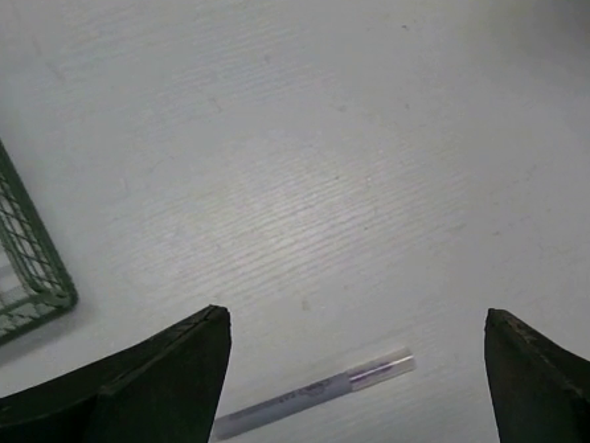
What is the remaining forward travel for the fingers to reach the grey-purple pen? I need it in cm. 6.2
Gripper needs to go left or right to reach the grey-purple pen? right
